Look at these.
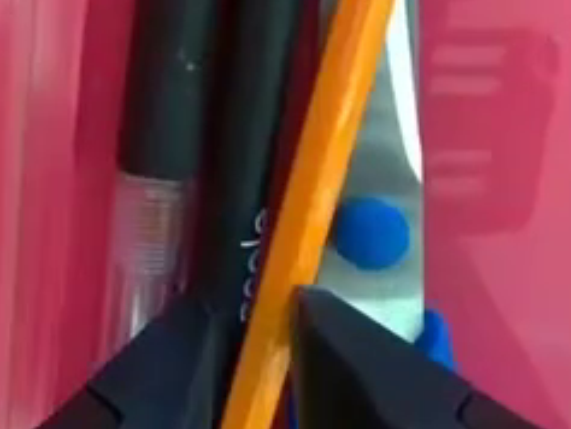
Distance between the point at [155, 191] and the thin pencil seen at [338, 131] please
Approximately 28 mm.
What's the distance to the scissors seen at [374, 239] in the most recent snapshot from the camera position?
About 112 mm.
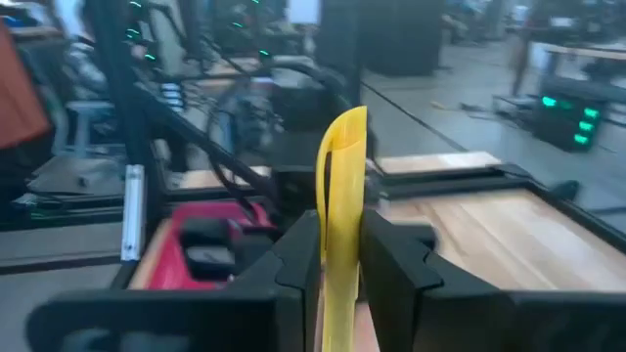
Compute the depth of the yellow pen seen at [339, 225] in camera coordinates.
The yellow pen seen at [339, 225] sits about 101 mm away.
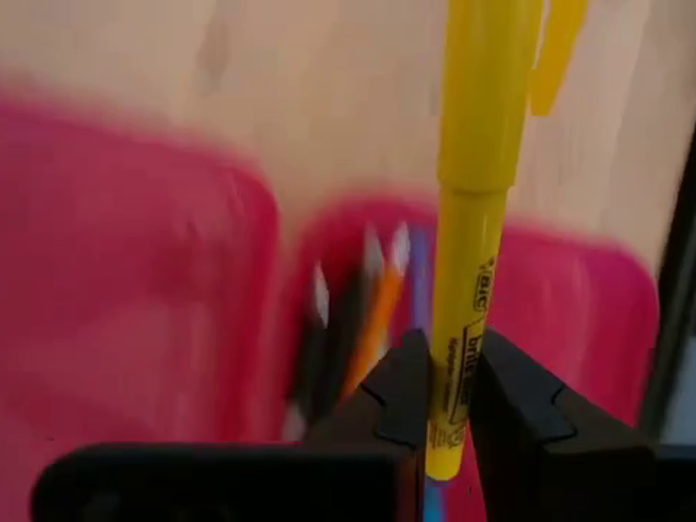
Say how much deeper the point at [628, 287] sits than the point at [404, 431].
179 mm more distance.
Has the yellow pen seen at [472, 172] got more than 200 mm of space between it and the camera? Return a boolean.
False
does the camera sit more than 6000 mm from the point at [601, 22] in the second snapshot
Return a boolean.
False
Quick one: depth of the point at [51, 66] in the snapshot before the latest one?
Estimated at 1874 mm.
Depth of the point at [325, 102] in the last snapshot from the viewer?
Roughly 198 mm.
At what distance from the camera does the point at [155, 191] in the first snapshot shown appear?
108 mm from the camera.
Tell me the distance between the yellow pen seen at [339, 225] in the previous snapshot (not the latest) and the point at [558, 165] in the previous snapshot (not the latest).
Approximately 3286 mm.
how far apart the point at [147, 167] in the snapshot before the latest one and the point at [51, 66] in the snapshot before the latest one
Just about 1965 mm.
